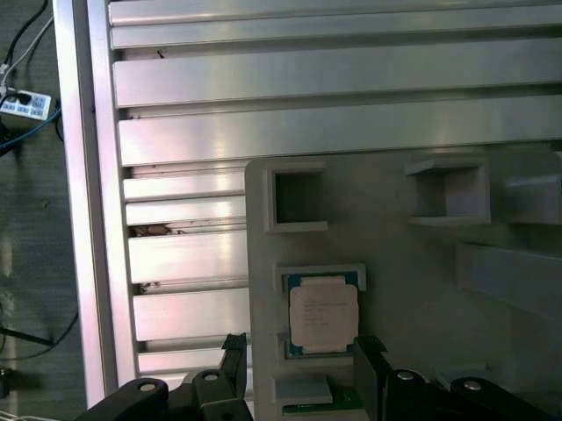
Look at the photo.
what is distance between the point at (x=456, y=320) and the point at (x=367, y=242)
(A) 83mm
(B) 164mm
=> (A) 83mm
Let me know the depth of the point at (x=543, y=15).
(A) 239mm
(B) 394mm
(C) 649mm
(D) 145mm
=> (A) 239mm
330mm: is the point at (x=367, y=242) farther than that from the camera?
(A) Yes
(B) No
=> (B) No
Give me the range from the camera to the point at (x=442, y=320).
(A) 236mm
(B) 147mm
(C) 57mm
(D) 91mm
=> (A) 236mm
What's the z-distance of the point at (x=166, y=91) from the camera?
(A) 232mm
(B) 330mm
=> (A) 232mm
How far would I have to move to get from the point at (x=442, y=320) to the point at (x=543, y=15) in a straight line?
(A) 421mm
(B) 223mm
(C) 118mm
=> (B) 223mm
